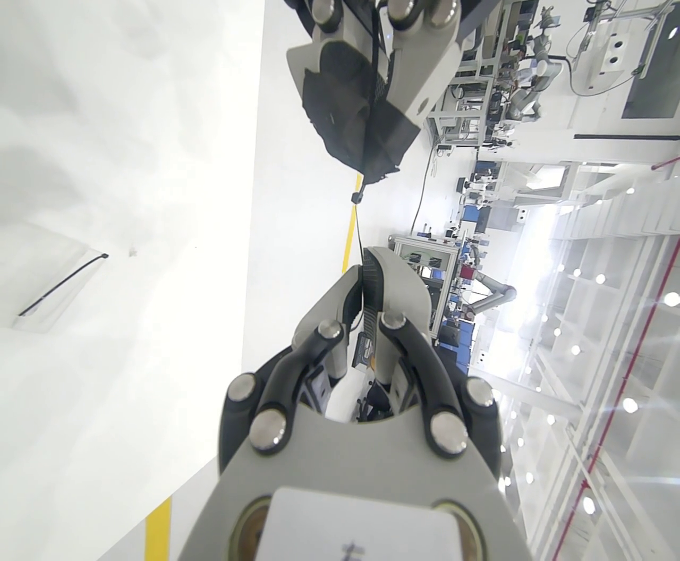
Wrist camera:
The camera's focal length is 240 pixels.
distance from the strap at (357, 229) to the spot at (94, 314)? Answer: It's about 214.3 cm.
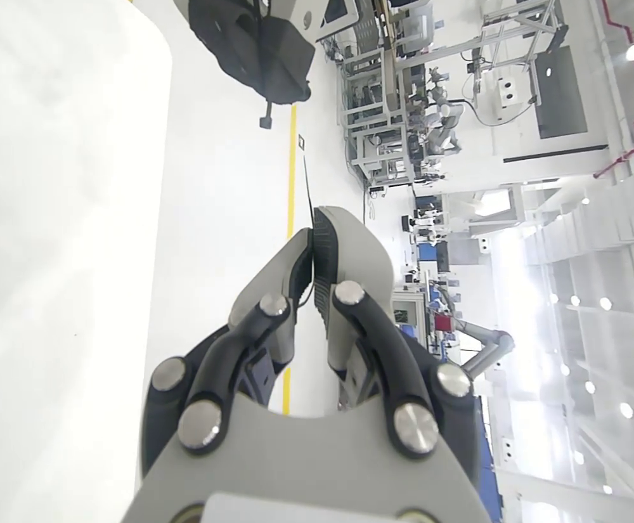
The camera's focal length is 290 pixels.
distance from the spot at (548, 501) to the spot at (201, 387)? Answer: It's about 691.3 cm.
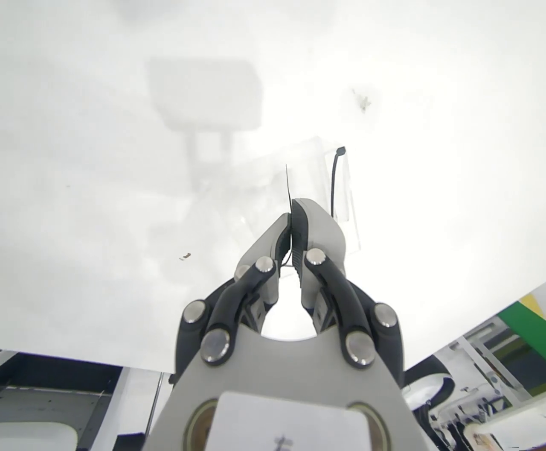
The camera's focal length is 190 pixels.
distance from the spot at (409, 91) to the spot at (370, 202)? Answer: It's about 9.6 cm.
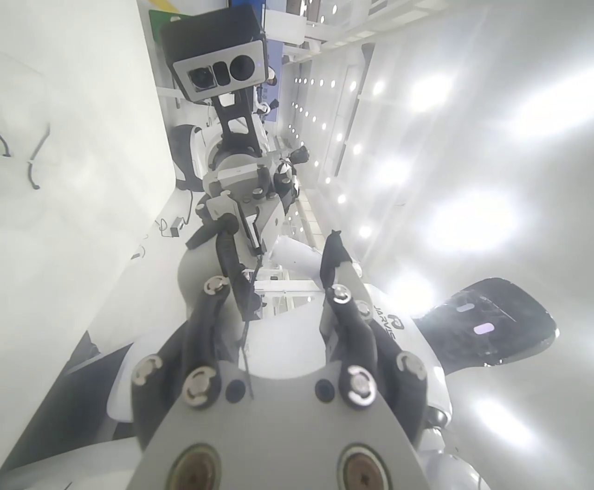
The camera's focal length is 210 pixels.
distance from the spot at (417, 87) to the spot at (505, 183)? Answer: It's about 258.9 cm.
